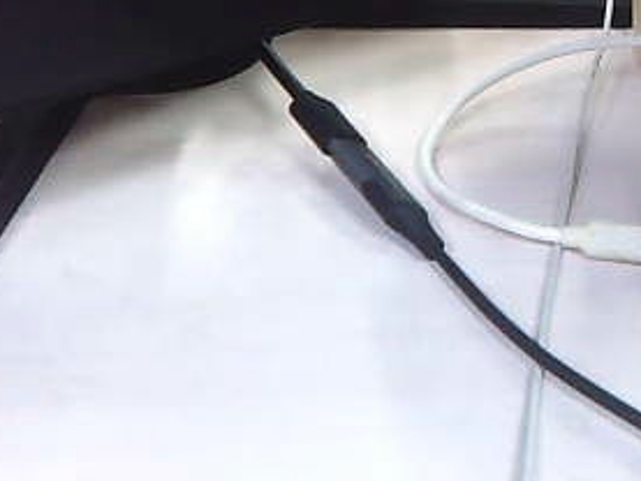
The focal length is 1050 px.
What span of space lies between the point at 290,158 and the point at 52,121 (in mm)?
98

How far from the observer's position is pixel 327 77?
1.519ft

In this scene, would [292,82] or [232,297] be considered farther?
[292,82]

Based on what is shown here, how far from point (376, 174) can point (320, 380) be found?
0.279 feet

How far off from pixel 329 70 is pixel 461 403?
0.206 metres

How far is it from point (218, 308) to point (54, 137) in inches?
5.06

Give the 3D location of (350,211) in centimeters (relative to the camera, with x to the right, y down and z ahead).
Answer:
(1.1, -1.0, 38.3)

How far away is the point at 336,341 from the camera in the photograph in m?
0.330

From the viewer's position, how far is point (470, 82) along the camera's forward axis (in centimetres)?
45.3

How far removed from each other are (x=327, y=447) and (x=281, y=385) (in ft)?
0.093

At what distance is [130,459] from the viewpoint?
301mm

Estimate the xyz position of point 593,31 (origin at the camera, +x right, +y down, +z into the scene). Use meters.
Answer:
(0.130, -0.100, 0.486)

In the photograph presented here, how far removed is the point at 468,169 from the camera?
398mm

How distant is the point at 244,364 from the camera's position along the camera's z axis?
1.070ft

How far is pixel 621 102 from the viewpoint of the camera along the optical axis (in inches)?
16.94

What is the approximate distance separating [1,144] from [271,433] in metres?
0.187

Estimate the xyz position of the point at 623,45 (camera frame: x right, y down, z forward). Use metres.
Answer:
(0.127, -0.082, 0.426)

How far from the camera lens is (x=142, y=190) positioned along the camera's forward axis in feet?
1.322

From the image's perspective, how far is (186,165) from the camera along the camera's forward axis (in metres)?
0.414
